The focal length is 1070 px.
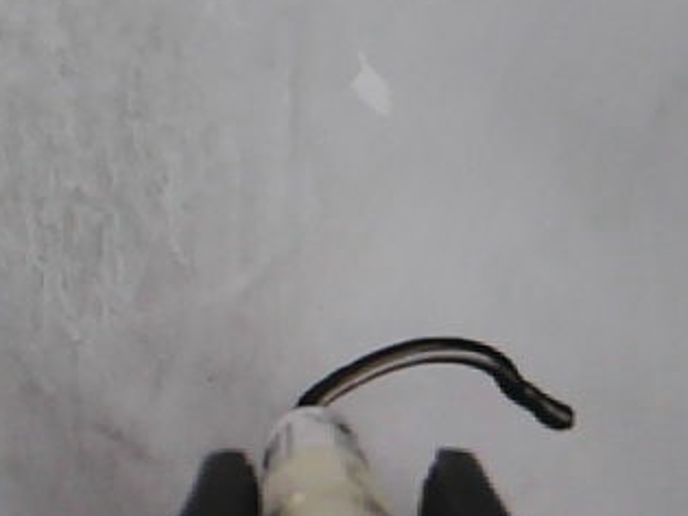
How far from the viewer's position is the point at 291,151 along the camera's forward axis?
20.0 centimetres

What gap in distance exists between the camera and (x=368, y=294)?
7.48 inches

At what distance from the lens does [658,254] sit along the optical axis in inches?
6.61

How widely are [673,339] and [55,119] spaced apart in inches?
5.27

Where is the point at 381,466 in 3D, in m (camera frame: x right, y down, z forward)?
(0.006, 0.036, 0.186)

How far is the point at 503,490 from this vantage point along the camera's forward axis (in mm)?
176

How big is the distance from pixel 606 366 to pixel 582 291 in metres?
0.012

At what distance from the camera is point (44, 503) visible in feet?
0.714

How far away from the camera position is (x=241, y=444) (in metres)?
0.199

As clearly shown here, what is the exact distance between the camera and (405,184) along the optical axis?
0.188m

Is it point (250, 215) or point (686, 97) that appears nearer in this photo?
point (686, 97)

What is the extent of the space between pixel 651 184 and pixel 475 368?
0.041 metres

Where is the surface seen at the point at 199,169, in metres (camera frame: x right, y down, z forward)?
(-0.028, -0.017, 0.208)

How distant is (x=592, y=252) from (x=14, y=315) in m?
0.123

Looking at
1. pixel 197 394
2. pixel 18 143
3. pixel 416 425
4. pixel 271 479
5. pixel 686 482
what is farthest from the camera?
pixel 18 143

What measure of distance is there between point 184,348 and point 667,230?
93 mm

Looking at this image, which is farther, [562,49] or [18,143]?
[18,143]

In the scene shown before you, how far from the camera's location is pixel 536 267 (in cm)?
17.7

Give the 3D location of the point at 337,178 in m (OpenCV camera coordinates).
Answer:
(-0.001, -0.015, 0.195)

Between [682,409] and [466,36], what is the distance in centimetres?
7.2

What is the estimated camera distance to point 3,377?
225 mm

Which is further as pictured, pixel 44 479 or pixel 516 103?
pixel 44 479

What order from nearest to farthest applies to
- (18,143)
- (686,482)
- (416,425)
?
(686,482)
(416,425)
(18,143)
